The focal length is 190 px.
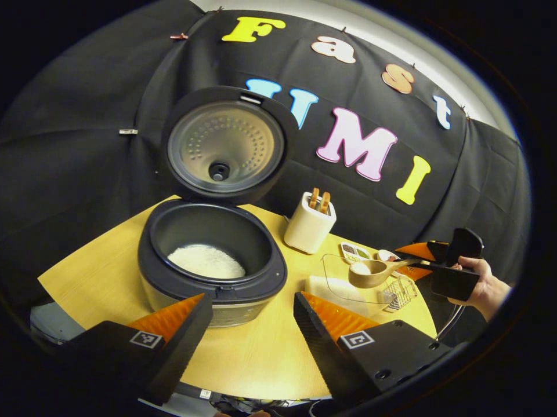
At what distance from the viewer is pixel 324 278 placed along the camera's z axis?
0.451 metres

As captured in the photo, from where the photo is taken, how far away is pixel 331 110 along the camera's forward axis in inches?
27.78

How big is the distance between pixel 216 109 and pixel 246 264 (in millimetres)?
323

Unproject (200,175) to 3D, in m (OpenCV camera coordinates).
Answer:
(-0.145, -0.073, 0.322)

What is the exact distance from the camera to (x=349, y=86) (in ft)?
2.134

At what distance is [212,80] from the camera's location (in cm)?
63.6

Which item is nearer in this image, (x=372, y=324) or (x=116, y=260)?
(x=372, y=324)

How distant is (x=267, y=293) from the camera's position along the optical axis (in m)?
0.214

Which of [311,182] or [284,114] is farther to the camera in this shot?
[311,182]

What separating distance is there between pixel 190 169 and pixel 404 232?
1076mm

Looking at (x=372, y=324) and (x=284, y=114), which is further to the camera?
(x=284, y=114)

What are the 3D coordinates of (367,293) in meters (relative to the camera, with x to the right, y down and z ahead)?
(0.285, 0.290, 0.469)

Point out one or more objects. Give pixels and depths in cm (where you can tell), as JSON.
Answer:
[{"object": "clear rice container", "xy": [346, 283]}, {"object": "round pale wooden tabletop", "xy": [253, 354]}, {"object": "wooden spoon", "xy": [375, 272]}, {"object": "dark round rice cooker", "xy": [213, 260], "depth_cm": 33.9}]

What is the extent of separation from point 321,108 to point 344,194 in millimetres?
465

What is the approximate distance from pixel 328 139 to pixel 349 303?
71.7 cm

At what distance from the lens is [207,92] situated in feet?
0.639

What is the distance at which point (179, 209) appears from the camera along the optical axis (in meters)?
0.296

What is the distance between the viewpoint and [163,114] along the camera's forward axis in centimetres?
66.5
